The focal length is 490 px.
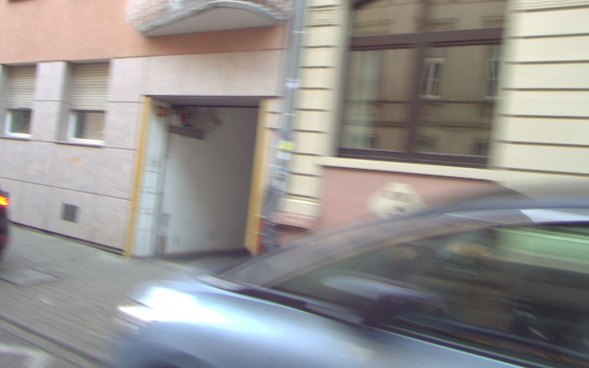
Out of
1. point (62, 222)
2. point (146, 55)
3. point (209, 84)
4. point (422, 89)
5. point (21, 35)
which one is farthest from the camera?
point (21, 35)

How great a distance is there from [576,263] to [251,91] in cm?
556

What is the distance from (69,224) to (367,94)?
5460 millimetres

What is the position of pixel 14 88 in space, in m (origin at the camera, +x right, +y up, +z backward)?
(-5.70, 1.87, -9.96)

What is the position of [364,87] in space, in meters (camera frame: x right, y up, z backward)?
(0.95, 1.26, -6.65)

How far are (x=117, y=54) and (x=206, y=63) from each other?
6.35 ft

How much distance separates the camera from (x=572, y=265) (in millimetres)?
1362

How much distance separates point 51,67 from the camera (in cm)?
897

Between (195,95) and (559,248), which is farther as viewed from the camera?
(195,95)

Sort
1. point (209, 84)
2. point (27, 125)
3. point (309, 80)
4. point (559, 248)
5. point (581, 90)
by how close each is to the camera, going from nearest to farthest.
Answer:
point (559, 248), point (581, 90), point (309, 80), point (209, 84), point (27, 125)

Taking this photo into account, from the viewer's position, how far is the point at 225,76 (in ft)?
22.4

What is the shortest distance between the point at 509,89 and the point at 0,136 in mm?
9263

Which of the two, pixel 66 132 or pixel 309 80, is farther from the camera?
pixel 66 132

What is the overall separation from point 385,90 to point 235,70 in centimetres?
275

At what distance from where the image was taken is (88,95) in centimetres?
871

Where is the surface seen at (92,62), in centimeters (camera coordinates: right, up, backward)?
(-359, 207, -869)

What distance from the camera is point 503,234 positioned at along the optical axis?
153 cm

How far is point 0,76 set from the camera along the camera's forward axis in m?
9.95

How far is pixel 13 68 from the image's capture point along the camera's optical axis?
10023 millimetres

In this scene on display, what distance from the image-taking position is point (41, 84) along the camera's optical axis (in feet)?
29.8

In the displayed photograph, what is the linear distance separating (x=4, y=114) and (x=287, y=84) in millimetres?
6970

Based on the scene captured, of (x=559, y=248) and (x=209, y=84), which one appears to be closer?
(x=559, y=248)

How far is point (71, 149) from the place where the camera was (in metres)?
8.50
